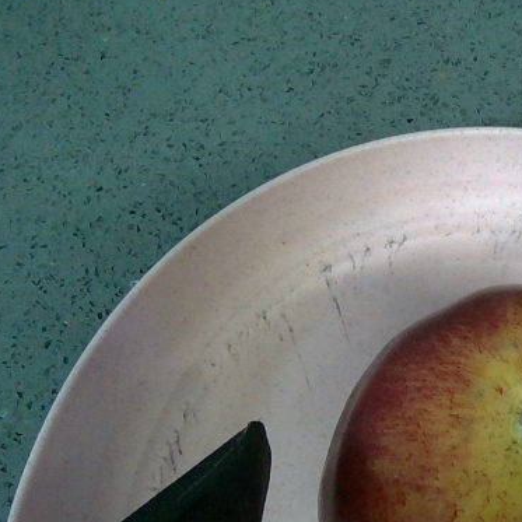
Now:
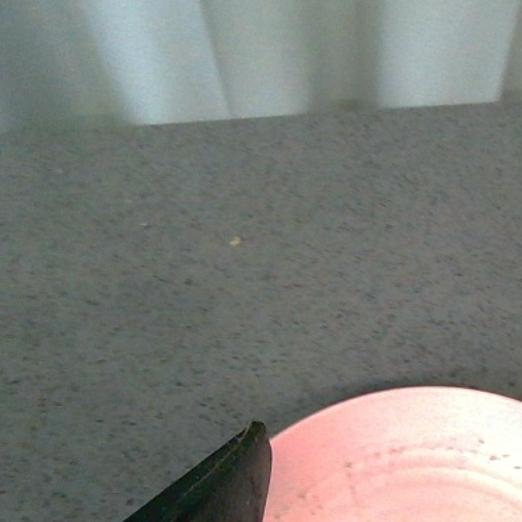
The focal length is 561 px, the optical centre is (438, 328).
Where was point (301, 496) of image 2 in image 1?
[263, 316]
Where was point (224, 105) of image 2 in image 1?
out of view
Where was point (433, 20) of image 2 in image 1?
out of view
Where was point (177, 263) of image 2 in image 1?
[88, 33]
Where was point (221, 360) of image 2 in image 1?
[153, 150]
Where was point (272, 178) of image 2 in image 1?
out of view
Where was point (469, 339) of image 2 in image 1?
[504, 78]
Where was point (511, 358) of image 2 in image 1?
out of view
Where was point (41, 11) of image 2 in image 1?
out of view
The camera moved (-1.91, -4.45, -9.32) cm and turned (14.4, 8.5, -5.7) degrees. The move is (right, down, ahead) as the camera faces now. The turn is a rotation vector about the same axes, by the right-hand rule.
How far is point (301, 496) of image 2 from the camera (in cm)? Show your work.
In image 1: (263, 316)
Lens distortion: small
Without the rotation = (263, 316) rotated by (-14.4, -8.5, 5.7) degrees = (156, 439)
Disparity in x = 156 − 301 = -145 px
Pixels from centre = 156 − 438 = -282 px
Depth = (focal length × move right − pixels from centre × move ahead) / disparity = (561 × (-1.91) − (-282) × (-9.32)) / (-145) = (-1071.51 − 2628.24) / (-145) = -3699.75 / (-145) = 25.5 cm
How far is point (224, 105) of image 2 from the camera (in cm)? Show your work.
In image 1: out of view, so can't triangulate
Depth by eye ≈ 39.9 cm
